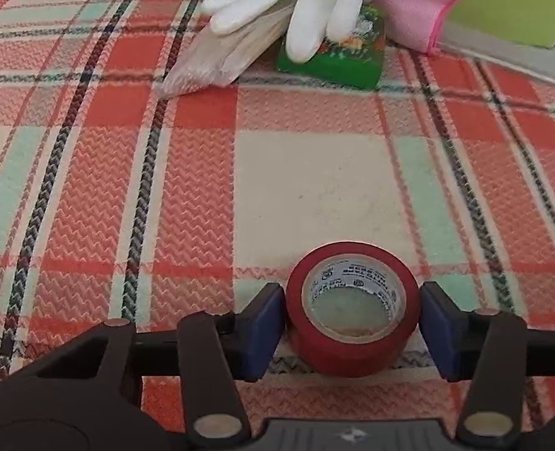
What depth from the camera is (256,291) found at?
17.9 cm

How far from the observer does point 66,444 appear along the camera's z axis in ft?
0.191

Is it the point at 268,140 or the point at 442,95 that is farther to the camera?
the point at 442,95

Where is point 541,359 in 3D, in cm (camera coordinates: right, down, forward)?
(5.5, 3.1, 8.4)

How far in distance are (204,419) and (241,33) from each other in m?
0.205

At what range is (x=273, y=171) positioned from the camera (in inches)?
8.47

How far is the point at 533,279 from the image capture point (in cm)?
18.6

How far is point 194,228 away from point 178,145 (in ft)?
0.165

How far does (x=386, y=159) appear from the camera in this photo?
224mm

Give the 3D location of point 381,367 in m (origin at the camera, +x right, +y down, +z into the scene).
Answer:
(0.033, 0.048, 0.145)

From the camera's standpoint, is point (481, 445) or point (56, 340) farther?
point (56, 340)

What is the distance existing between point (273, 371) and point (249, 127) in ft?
0.411

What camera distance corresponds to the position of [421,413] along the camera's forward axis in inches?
5.91

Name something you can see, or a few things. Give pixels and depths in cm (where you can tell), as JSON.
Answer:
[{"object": "clear flat strip", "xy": [518, 56]}, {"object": "small green flowered box", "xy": [336, 52], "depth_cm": 24.1}, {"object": "red tape roll", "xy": [351, 306], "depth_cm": 16.1}, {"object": "clear plastic bag", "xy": [210, 59]}]

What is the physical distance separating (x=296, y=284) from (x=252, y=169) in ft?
0.275

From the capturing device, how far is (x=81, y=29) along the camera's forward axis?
271 mm

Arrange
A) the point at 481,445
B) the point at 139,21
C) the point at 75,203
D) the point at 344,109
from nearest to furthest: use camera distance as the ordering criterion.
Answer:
the point at 481,445 < the point at 75,203 < the point at 344,109 < the point at 139,21

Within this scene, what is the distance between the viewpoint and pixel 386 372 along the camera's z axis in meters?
0.160
